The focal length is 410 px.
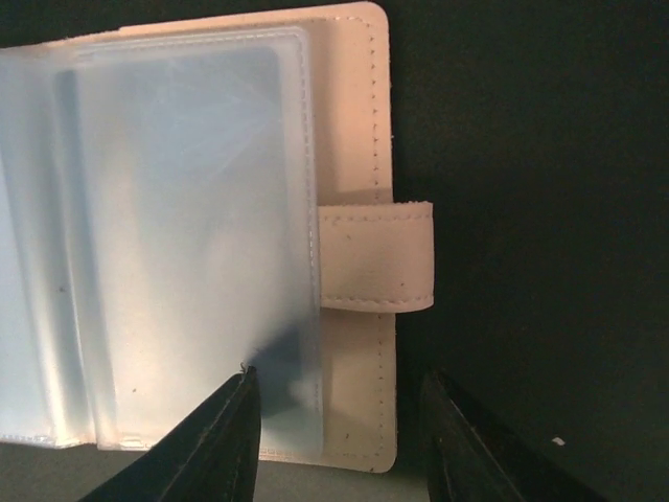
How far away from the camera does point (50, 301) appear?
10.2cm

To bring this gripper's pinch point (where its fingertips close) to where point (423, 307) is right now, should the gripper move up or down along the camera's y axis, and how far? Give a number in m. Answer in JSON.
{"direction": "up", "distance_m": 0.022}

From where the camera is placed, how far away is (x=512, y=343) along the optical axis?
9.2cm

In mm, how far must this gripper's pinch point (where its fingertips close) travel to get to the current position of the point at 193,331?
38

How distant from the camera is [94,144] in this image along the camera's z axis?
0.310ft

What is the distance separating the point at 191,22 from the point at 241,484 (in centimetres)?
10.0

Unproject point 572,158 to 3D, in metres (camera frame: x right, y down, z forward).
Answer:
(0.050, -0.020, 0.084)

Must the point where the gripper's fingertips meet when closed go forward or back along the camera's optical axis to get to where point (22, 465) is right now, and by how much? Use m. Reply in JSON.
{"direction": "forward", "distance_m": 0.027}

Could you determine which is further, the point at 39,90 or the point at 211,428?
the point at 39,90

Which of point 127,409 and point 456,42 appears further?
point 127,409

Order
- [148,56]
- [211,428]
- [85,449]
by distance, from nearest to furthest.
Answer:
[211,428]
[148,56]
[85,449]

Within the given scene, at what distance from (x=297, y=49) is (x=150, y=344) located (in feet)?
0.25

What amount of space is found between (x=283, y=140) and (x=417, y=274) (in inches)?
1.54

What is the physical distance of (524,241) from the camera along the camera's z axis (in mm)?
88

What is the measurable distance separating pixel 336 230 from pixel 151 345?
0.06 meters

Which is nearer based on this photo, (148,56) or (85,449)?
(148,56)

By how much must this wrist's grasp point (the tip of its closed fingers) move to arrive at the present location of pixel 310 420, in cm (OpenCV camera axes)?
(-0.7, 0.7, 0.1)

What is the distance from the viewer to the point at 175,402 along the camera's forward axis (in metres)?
0.10

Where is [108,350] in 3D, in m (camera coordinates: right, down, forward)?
(-0.057, 0.025, 0.103)

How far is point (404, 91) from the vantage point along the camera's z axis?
0.289ft

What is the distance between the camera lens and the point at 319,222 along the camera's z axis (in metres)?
0.09

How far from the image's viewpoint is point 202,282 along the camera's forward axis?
94 millimetres

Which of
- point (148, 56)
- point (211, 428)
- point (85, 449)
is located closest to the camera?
point (211, 428)

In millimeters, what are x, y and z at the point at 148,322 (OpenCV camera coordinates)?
(-44, 17, 99)

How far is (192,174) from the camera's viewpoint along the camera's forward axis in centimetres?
9.0

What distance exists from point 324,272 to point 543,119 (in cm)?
5.5

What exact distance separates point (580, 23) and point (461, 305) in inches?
2.45
